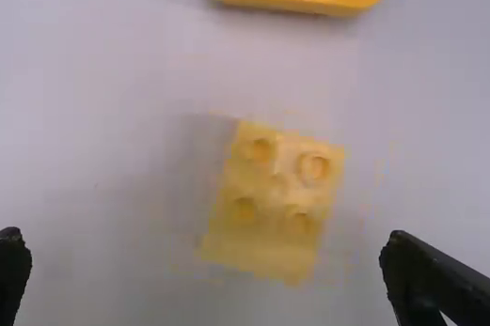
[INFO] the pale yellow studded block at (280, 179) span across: 31 millimetres.
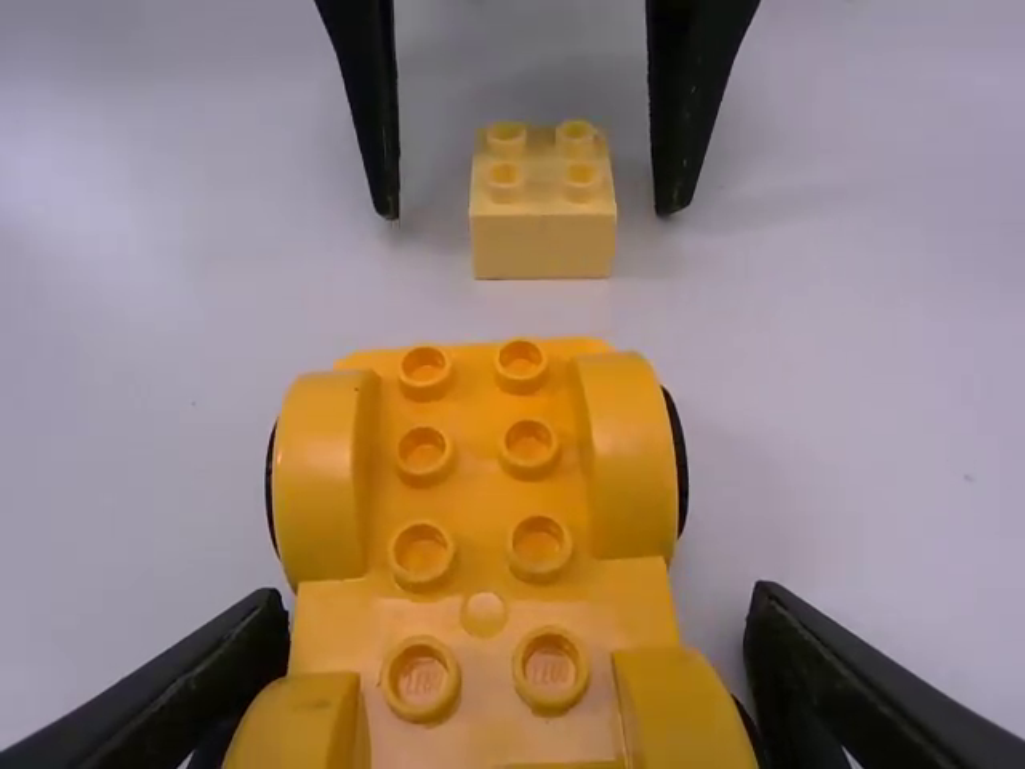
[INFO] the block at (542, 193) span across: 31 millimetres.
